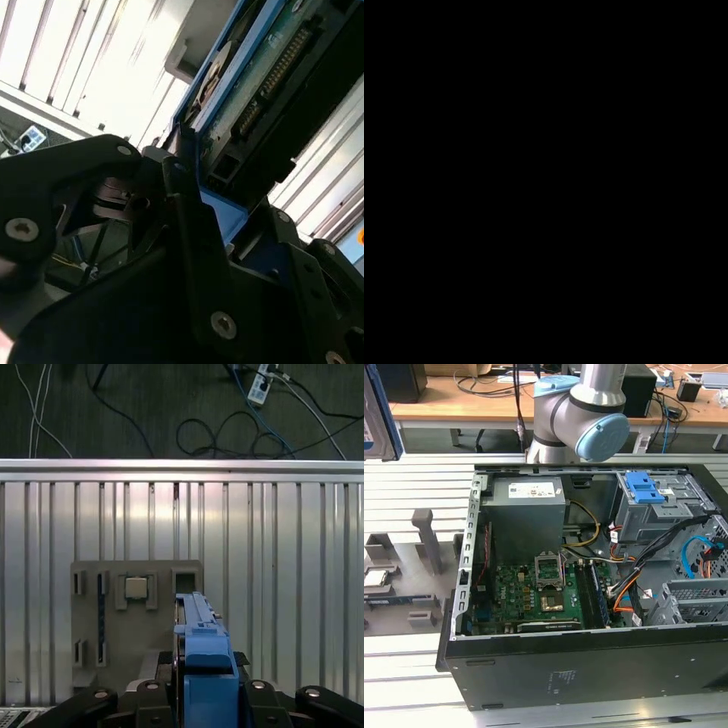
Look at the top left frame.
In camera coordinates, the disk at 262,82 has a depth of 11.2 cm.
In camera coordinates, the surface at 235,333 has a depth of 6.4 cm.
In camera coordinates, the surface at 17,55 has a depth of 45.5 cm.
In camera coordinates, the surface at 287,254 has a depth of 9.9 cm.
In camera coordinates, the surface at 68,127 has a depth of 50.7 cm.
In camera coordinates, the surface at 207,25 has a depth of 41.6 cm.
